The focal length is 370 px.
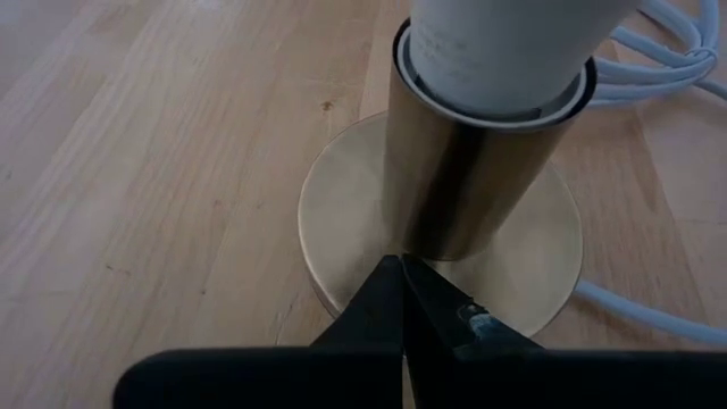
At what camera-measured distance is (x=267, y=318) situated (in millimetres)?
122

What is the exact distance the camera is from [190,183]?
0.149 meters

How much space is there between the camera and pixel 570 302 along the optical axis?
0.412 ft

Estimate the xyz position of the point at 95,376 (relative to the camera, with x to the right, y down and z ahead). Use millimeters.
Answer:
(-83, 52, 112)

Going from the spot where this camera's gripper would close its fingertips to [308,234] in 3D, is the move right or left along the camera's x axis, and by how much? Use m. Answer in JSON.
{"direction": "left", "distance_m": 0.029}

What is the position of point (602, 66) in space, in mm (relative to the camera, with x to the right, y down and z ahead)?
(107, -64, 165)

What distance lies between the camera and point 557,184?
0.428 feet

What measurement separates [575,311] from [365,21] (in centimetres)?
17.7

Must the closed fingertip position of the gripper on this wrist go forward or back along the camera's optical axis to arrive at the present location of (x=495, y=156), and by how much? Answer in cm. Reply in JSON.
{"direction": "back", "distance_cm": 3.7}

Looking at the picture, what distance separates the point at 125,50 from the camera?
0.190 meters

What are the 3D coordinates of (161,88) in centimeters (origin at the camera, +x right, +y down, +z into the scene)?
(-9.9, -5.8, 17.7)

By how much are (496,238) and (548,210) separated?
0.023 meters

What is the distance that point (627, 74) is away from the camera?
0.165 m

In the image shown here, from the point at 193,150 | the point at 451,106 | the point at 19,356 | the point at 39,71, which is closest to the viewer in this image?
the point at 451,106

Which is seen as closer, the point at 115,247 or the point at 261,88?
the point at 115,247

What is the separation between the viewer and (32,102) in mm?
171

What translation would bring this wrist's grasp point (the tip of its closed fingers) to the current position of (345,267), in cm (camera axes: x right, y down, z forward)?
(-1.6, 0.0, 0.5)

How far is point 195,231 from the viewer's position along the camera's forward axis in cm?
13.8

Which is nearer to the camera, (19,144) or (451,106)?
(451,106)

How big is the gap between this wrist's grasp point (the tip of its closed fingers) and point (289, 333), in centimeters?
4.3

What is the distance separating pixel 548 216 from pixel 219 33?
0.613ft

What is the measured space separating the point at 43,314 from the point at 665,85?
26.8 cm

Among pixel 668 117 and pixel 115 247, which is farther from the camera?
pixel 668 117

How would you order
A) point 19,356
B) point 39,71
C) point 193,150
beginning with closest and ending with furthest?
point 19,356
point 193,150
point 39,71

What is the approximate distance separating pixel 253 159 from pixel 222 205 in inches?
0.95

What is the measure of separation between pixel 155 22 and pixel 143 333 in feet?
0.569

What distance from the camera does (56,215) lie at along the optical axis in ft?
0.461
